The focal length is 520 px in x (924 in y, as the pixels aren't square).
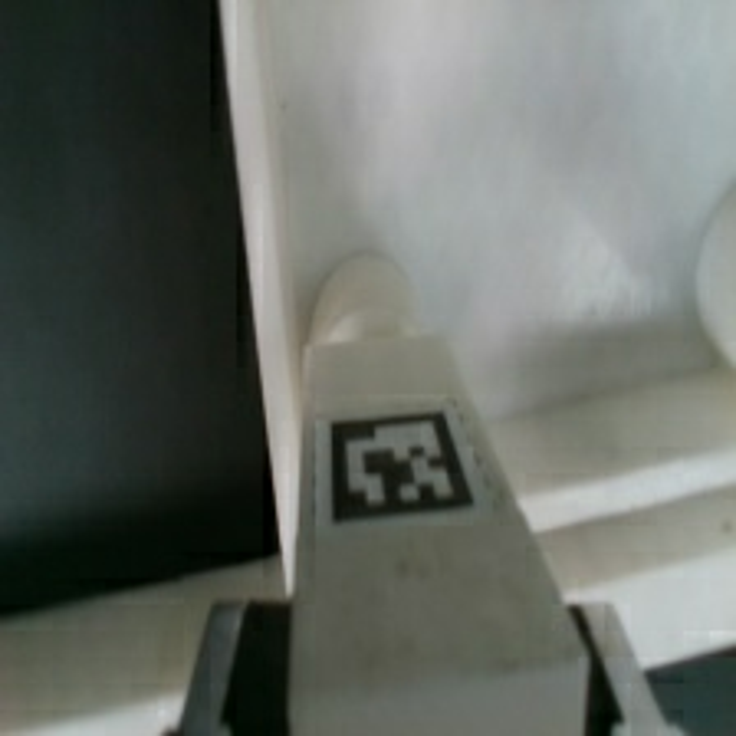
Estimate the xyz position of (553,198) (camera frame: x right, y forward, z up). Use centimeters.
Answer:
(5.1, 14.7, 2.6)

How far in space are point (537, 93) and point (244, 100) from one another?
7.8 cm

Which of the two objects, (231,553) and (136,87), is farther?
(231,553)

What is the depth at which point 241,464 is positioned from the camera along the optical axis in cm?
16.0

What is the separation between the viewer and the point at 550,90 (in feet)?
0.46

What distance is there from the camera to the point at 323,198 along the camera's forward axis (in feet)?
0.46

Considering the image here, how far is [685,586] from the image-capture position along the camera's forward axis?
0.15 meters

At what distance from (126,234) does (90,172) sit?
12mm

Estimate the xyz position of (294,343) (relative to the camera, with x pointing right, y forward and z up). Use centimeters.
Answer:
(-2.1, 13.7, 0.3)

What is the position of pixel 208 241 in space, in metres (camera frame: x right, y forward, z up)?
(-0.045, 0.143, 0.019)

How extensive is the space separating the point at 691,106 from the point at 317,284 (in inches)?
4.23

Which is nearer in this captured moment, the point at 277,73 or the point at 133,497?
the point at 277,73

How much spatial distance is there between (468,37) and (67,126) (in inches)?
4.08

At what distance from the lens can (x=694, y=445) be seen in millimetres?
147

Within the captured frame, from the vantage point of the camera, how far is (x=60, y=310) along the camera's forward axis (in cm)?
14.4

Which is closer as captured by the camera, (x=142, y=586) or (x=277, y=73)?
(x=277, y=73)

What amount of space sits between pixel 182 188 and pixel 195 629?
0.230ft

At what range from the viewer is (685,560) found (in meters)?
0.15

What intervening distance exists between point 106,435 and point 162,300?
30 mm

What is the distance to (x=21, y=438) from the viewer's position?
5.96 inches

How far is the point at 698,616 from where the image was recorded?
0.15m
